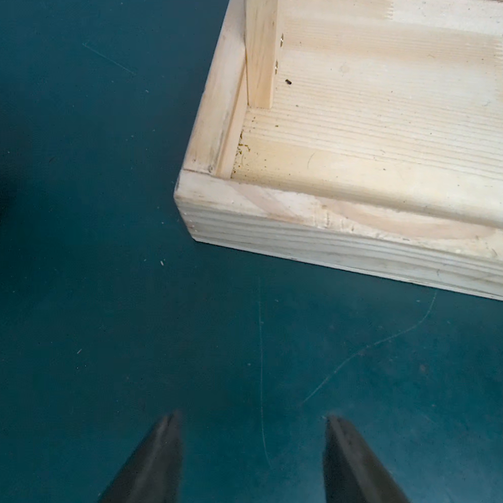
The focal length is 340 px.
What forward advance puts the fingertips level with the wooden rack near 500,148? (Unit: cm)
~16.1 cm.

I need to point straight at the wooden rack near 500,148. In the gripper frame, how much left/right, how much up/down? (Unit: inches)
Right 6.3 in, up 1.6 in.

